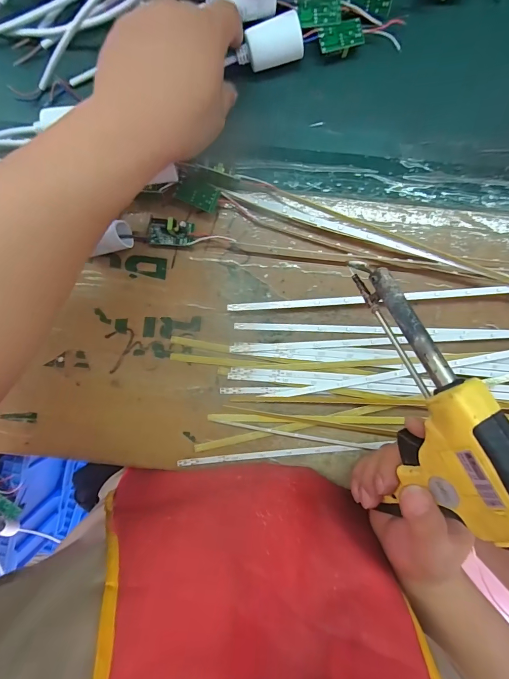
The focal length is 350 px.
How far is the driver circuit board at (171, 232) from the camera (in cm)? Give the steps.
Opposite edges: (147, 234), (195, 237)
Physical span ≈ 4.2 cm
Span in the image = √((195 − 147)² + (237 − 234)²) = 48 px
Depth = focal length × physical span / span in the image = 350 × 4.2 / 48 = 30.6 cm
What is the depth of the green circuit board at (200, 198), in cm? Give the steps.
Opposite edges: (177, 184), (218, 203)
Physical span ≈ 3.9 cm
Span in the image = √((218 − 177)² + (203 − 184)²) = 45 px
Depth = focal length × physical span / span in the image = 350 × 3.9 / 45 = 30.3 cm
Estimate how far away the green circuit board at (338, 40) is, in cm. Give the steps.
Opposite edges: (317, 37), (364, 37)
Physical span ≈ 3.9 cm
Span in the image = 364 − 317 = 47 px
Depth = focal length × physical span / span in the image = 350 × 3.9 / 47 = 29.0 cm
